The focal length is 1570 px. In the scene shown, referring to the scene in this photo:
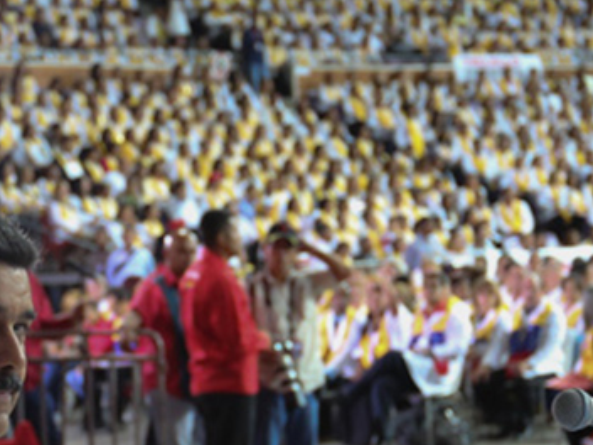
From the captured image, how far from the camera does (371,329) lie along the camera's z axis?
464 inches

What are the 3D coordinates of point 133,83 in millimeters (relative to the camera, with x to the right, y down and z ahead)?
(-2045, -1749, 19941)

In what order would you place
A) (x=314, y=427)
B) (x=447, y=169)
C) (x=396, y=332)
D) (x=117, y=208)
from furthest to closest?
1. (x=447, y=169)
2. (x=117, y=208)
3. (x=396, y=332)
4. (x=314, y=427)

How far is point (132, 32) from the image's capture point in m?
21.9

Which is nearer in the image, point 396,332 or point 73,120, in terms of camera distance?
point 396,332

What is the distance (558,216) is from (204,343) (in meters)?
12.3

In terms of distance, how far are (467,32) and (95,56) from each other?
267 inches

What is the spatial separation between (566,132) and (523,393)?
1026cm

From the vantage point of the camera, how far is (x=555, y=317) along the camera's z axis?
1139cm

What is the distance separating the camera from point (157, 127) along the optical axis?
18.5m

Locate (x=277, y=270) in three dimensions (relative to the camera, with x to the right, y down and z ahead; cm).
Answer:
(-11, 26, 863)

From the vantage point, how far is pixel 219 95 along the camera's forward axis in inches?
795

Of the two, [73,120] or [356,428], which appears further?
[73,120]

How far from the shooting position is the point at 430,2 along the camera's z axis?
979 inches

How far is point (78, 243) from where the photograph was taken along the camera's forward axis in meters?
13.8

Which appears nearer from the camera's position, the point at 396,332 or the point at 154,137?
the point at 396,332

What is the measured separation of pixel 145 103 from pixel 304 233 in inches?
161

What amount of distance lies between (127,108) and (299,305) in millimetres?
10786

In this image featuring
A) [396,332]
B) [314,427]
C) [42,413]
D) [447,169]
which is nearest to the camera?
[42,413]

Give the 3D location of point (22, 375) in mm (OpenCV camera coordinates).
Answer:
(-410, 229, 2363)

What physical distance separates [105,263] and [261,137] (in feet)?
20.2

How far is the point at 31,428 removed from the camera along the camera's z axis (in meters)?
6.80

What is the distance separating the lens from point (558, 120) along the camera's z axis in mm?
21992
